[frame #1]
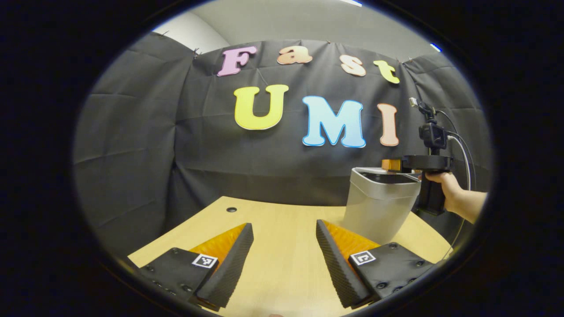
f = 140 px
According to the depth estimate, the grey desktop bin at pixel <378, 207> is 32 centimetres from the camera.
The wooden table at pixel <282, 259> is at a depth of 37 centimetres.
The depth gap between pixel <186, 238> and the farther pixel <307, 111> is 31 centimetres.
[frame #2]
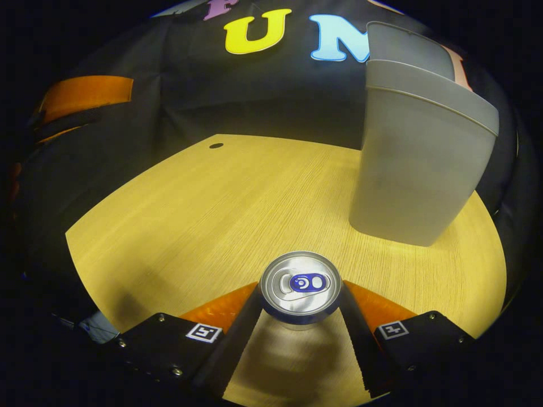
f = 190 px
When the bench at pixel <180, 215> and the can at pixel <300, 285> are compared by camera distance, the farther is the bench.
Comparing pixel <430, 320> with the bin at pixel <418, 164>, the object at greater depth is the bin at pixel <418, 164>.
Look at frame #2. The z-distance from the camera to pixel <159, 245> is 28 centimetres.
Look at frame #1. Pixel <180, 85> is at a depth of 74 centimetres.
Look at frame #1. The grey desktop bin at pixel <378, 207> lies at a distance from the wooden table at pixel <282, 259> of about 36 centimetres.
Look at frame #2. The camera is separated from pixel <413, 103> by 11 centimetres.
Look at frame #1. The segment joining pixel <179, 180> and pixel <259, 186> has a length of 70 centimetres.
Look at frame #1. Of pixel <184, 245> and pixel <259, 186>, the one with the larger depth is pixel <259, 186>.
